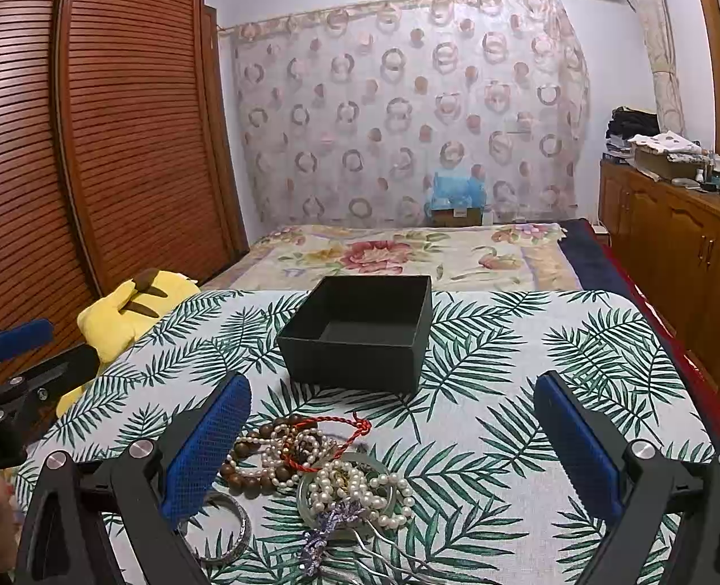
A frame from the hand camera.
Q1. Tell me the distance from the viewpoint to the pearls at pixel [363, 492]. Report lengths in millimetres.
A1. 206

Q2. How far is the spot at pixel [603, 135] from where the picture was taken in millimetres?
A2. 1662

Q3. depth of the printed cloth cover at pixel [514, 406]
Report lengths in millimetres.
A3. 267

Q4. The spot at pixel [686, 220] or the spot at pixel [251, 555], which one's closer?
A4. spot at pixel [251, 555]

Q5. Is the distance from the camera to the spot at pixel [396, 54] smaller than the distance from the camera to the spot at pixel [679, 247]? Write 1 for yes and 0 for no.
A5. 0

